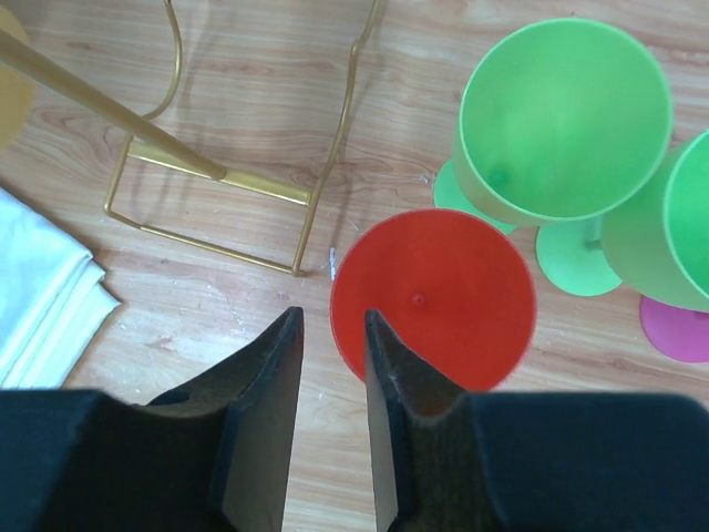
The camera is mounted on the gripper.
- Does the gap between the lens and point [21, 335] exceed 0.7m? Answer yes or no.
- no
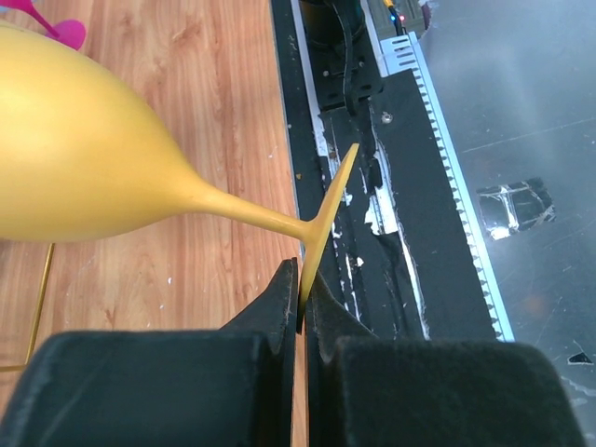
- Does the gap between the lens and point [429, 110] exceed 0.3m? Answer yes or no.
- yes
